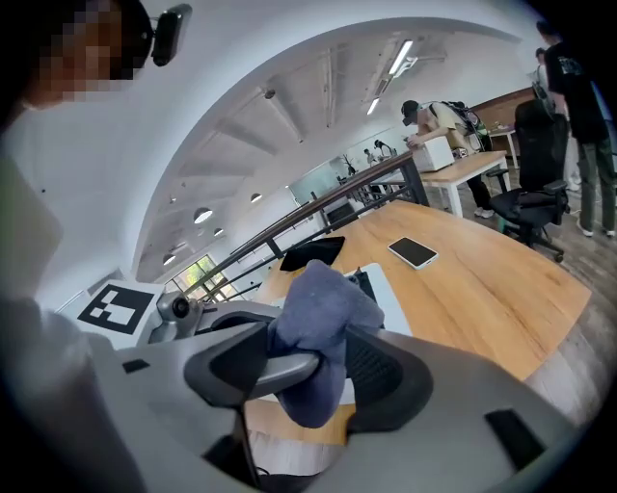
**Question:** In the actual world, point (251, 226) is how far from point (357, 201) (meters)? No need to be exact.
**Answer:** 4.9

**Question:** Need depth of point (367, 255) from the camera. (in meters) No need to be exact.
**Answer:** 0.5

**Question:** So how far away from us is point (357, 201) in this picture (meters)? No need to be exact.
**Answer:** 4.6

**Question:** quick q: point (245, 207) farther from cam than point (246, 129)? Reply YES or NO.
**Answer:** YES.

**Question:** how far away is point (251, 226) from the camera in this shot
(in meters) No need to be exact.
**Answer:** 6.7

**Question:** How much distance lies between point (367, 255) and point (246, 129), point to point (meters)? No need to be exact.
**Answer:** 4.7

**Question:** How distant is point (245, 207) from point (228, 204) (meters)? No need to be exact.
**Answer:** 0.9

